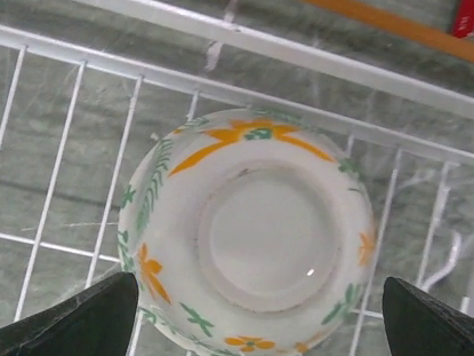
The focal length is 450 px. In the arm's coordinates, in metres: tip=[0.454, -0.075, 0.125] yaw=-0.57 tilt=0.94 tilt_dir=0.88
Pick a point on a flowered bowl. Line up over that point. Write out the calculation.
Flowered bowl: pixel (247, 230)
Going straight down, the gripper lands at: (262, 287)
Offset right in the image ≈ -0.006 m
Offset up in the image ≈ 0.020 m
Image right, in the arm's axes = (cos(yaw), sin(yaw)) = (cos(-0.57), sin(-0.57)) = (0.842, -0.540)
Image up, in the arm's axes = (-sin(yaw), cos(yaw)) = (0.540, 0.842)
Move = offset right · image right + offset up · image up = -0.006 · (0.842, -0.540) + 0.020 · (0.540, 0.842) = (0.006, 0.020) m
New position = tip + move = (0.454, -0.075) + (0.006, 0.020) = (0.460, -0.055) m
Length of the move = √(0.006² + 0.020²) = 0.021 m
Lined up before the move (within 0.02 m)? 0.021 ≥ 0.02, so no
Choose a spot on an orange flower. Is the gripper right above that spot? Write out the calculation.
Orange flower: pixel (247, 343)
Going straight down, the gripper lands at: (262, 287)
Offset right in the image ≈ -0.003 m
Offset up in the image ≈ -0.022 m
Image right, in the arm's axes = (cos(yaw), sin(yaw)) = (cos(-0.57), sin(-0.57)) = (0.842, -0.540)
Image up, in the arm's axes = (-sin(yaw), cos(yaw)) = (0.540, 0.842)
Move = offset right · image right + offset up · image up = -0.003 · (0.842, -0.540) + (-0.022) · (0.540, 0.842) = (-0.014, -0.017) m
New position = tip + move = (0.454, -0.075) + (-0.014, -0.017) = (0.440, -0.092) m
Length of the move = √((-0.014)² + (-0.017)²) = 0.022 m
Lined up (within 0.02 m)? 0.022 ≥ 0.02, so no
